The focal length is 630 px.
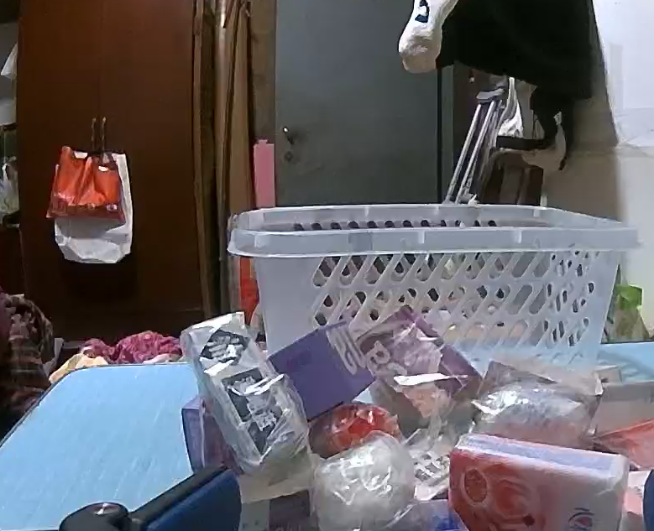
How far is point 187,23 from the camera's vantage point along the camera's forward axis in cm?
238.7

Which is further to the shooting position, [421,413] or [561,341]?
[561,341]

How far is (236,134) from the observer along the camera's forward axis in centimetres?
281.1

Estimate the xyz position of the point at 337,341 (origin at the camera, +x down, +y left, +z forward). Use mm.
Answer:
(39, -5, 319)

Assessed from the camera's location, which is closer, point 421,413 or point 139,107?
point 421,413

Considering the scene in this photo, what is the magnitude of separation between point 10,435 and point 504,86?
1.810 meters

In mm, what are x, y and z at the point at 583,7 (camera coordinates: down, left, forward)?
(-667, -609, 1382)

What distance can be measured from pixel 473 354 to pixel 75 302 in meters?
2.404

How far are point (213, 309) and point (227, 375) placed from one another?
2.450 metres

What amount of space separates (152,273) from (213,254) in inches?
11.74

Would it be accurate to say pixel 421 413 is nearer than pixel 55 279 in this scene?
Yes

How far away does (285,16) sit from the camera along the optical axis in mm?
2729

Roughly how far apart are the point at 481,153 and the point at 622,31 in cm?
81.1

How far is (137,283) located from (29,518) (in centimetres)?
232.5

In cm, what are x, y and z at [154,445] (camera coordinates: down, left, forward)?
(11.3, 11.5, 38.4)

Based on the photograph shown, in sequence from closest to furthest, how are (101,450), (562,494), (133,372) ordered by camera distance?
1. (562,494)
2. (101,450)
3. (133,372)

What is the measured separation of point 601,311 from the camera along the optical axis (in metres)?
0.426

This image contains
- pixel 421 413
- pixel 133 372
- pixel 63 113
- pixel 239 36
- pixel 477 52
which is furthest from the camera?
pixel 239 36

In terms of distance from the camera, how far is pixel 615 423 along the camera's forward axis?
35.9cm

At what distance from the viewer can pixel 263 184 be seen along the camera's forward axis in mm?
2889

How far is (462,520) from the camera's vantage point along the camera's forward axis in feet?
0.786

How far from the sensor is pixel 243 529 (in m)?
0.238

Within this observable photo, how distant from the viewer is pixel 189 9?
2378 millimetres
